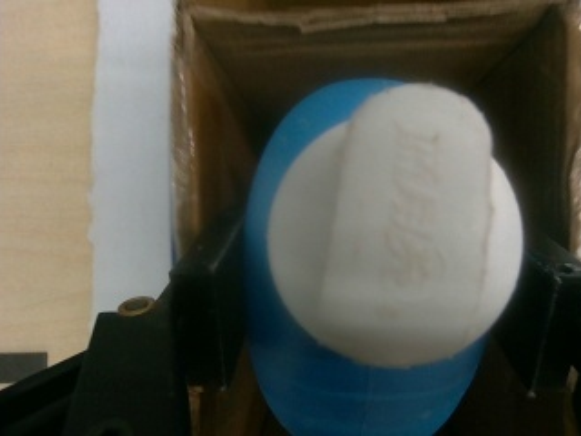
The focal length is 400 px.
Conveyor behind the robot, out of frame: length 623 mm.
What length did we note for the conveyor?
623 mm

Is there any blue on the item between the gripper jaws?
Yes, the body under its white top is blue.

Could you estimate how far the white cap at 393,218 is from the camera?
6.2 centimetres

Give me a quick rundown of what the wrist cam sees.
A blue object with a white top sits between two black gripper jaws, with a brown cardboard box around it. To the left there's a white strip and a light wood-look surface. The image is a bit blurry.

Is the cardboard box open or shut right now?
It's open at the top, so you can see down inside.

